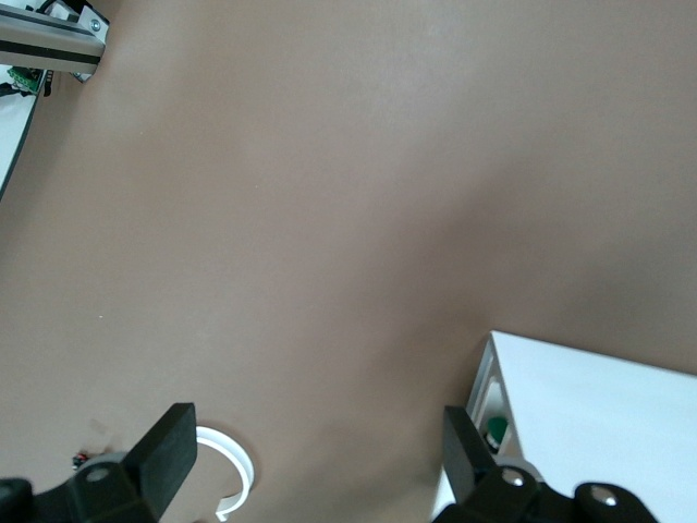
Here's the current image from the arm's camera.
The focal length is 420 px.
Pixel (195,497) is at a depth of 72 centimeters.
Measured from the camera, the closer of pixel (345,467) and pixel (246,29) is pixel (246,29).
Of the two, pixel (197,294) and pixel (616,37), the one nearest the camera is pixel (616,37).
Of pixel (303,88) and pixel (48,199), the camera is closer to pixel (303,88).
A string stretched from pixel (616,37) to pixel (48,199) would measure 69 centimeters.
